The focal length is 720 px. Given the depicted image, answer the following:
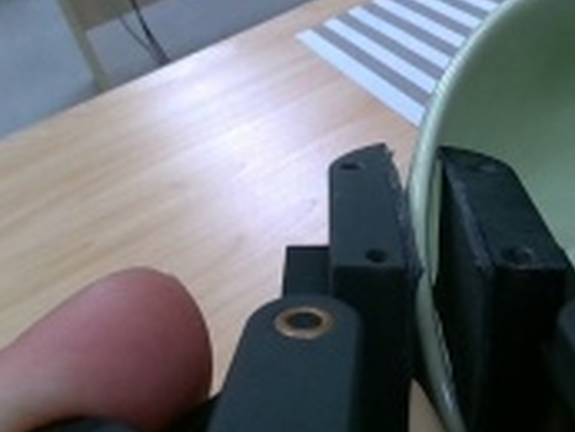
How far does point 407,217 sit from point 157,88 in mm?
486

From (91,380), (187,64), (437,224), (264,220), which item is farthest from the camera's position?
(187,64)

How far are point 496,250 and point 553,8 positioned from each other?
6.8 centimetres

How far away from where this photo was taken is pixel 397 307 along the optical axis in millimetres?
76

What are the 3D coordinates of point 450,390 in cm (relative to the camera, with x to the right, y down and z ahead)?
(1.8, 1.9, 8.0)

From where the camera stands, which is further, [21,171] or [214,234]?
[21,171]

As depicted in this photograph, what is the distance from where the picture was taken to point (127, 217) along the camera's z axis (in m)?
0.43

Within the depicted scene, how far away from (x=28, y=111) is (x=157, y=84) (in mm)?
1768

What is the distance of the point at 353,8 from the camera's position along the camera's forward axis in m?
0.56

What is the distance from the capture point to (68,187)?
1.560ft

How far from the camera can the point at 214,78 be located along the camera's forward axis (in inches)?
21.15

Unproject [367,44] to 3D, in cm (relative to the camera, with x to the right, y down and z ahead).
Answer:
(5.8, -12.4, 51.0)

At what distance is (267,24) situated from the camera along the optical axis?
0.58 metres

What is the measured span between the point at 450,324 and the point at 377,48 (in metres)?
0.44

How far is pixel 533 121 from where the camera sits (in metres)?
0.14

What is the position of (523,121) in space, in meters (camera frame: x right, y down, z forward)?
(0.048, -0.019, 0.141)

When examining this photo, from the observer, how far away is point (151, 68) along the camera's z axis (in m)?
1.76

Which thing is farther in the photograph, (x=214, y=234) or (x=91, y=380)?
(x=214, y=234)

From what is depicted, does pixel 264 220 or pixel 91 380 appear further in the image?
pixel 264 220

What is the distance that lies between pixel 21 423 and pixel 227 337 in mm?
270

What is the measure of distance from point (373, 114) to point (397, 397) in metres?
0.37

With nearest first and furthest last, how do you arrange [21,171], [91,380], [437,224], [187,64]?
[91,380] < [437,224] < [21,171] < [187,64]

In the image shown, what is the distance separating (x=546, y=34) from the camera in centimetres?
12.7
